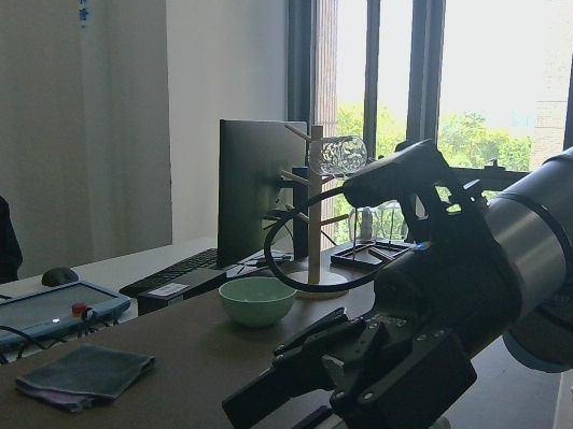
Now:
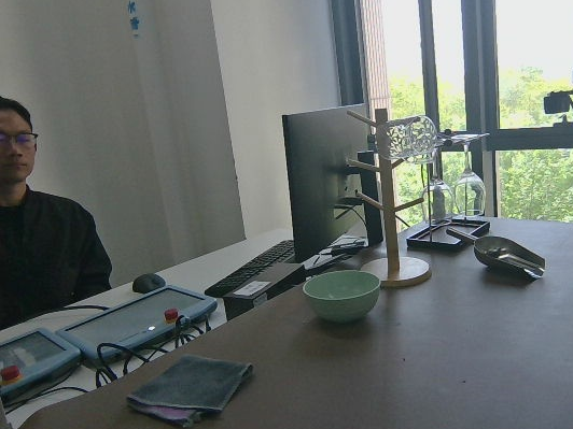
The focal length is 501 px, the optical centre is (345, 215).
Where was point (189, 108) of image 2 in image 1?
[130, 106]
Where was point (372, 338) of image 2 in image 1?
[280, 342]
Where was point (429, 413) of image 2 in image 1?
hidden
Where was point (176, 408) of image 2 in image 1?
[66, 393]
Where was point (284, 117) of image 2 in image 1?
[222, 122]
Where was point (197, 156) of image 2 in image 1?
[132, 156]
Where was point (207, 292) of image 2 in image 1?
[122, 291]
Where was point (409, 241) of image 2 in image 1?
[333, 258]
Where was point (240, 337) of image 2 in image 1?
[147, 332]
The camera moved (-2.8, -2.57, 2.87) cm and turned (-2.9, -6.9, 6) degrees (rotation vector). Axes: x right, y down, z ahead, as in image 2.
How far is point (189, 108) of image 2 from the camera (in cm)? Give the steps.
Match in image 1: (130, 106)
Lens distortion: small
Corrected for the turn = (130, 106) rotated by (2.9, 6.9, -6) degrees = (185, 104)
Shift in x = 185 - 189 = -4 px, too small to triangulate
Depth by eye ≈ 250.7 cm
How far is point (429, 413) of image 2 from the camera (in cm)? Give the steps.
Match in image 1: hidden, so can't triangulate
Depth by eye ≈ 58.1 cm
